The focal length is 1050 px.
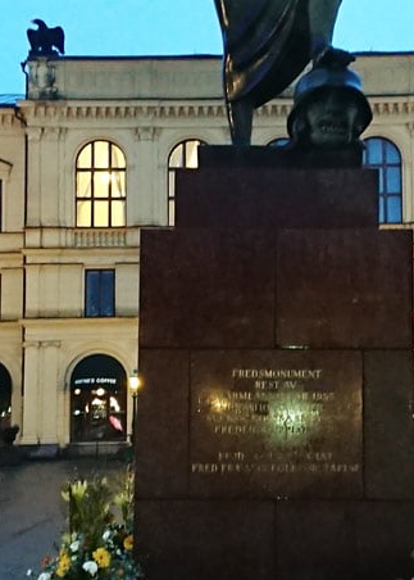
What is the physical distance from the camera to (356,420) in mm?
6111

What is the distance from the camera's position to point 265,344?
6.20m

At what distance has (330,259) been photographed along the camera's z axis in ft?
20.5

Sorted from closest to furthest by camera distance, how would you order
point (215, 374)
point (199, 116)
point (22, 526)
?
1. point (215, 374)
2. point (22, 526)
3. point (199, 116)

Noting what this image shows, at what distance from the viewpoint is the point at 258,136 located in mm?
38141

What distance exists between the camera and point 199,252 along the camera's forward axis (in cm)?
630

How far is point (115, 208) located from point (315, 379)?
3434 centimetres

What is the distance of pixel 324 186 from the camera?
259 inches

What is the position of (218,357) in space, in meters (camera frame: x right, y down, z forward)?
(0.07, 0.39, 6.19)

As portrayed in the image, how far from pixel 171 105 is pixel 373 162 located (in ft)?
26.1

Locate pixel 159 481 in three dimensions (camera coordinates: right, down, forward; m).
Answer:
(-0.27, 1.10, 6.15)

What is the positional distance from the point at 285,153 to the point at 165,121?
109 feet

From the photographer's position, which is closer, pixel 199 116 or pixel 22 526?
pixel 22 526

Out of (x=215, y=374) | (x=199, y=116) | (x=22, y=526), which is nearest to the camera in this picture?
(x=215, y=374)

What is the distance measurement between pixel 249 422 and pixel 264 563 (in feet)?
2.61

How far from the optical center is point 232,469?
6131 mm

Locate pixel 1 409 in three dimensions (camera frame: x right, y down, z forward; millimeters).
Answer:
(-7744, 4509, 40545)

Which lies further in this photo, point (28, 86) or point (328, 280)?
point (28, 86)

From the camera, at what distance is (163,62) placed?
39.7m

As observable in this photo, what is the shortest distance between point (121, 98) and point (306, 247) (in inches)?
1359

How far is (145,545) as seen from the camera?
6123 millimetres

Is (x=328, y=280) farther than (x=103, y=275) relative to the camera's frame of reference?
No

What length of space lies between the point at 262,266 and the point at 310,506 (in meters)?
1.42
